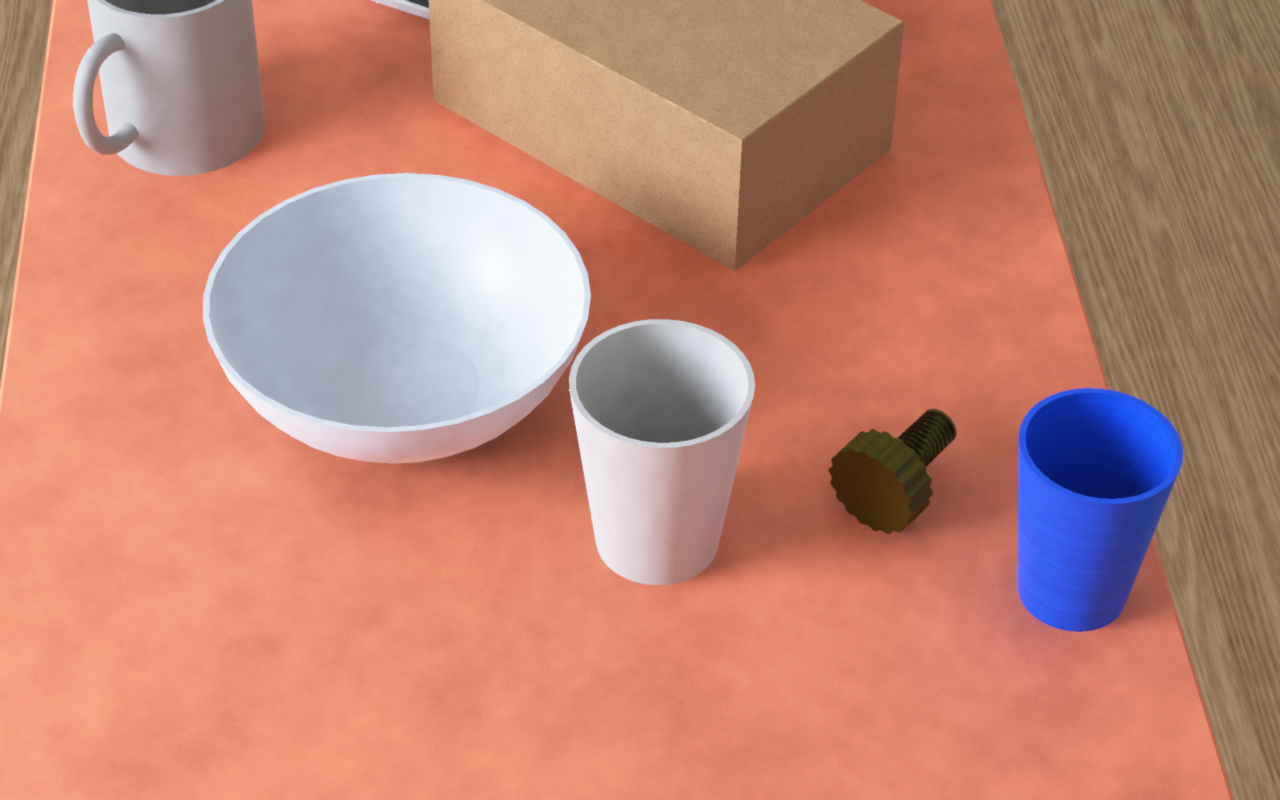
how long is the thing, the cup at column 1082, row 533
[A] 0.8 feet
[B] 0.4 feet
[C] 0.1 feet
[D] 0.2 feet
B
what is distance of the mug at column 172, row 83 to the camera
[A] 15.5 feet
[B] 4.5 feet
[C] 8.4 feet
B
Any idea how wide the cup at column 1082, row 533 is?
0.2 feet
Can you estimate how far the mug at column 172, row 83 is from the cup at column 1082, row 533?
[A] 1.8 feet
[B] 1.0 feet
A
